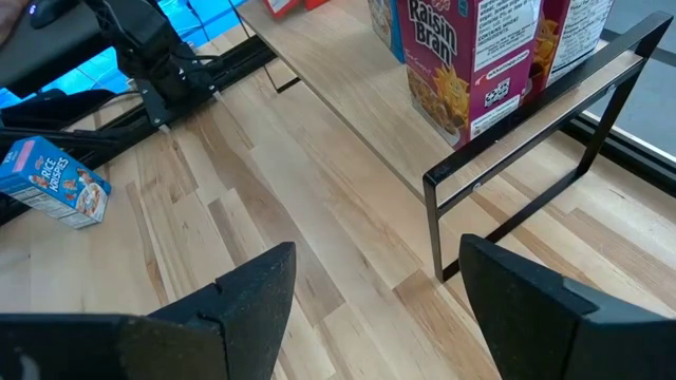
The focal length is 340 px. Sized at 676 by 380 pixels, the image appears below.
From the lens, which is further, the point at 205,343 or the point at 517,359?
the point at 517,359

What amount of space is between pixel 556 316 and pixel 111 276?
1.734 feet

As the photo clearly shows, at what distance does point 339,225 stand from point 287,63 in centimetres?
19.0

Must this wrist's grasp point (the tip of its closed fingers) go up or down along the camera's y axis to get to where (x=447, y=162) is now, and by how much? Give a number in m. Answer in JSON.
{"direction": "up", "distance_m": 0.035}

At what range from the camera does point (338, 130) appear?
495 millimetres

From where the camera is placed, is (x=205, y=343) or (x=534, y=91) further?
(x=534, y=91)

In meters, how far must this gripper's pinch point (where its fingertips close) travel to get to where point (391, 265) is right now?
0.27

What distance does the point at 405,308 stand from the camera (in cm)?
33.7

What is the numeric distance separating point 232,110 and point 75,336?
1.926 feet

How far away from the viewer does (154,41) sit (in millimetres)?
488

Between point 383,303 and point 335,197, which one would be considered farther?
point 335,197

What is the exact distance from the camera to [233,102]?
0.59m

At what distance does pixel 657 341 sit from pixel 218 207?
47.6 cm

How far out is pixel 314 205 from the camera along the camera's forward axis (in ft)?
1.42

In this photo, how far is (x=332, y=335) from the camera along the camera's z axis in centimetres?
34.0

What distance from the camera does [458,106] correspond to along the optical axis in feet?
0.66

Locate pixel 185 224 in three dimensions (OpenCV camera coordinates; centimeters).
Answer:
(-21.9, 4.7, 46.7)

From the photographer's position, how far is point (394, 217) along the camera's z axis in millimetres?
395

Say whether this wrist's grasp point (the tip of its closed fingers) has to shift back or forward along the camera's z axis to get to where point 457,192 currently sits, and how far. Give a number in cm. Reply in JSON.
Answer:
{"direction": "forward", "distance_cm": 11.7}

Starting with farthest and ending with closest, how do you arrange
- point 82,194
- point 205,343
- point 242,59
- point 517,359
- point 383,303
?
point 242,59, point 82,194, point 383,303, point 517,359, point 205,343

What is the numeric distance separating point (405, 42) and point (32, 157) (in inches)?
18.61

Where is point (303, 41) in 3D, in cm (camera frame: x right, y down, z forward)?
(-4.5, -16.3, 37.2)

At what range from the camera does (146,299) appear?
41.6cm

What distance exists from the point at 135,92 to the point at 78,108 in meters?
0.14

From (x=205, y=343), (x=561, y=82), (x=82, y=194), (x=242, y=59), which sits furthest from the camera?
(x=242, y=59)

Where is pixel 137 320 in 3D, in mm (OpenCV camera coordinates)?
(-24, 15, 39)

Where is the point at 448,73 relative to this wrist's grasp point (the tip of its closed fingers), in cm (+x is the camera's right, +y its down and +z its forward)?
(4.8, -8.5, 8.4)
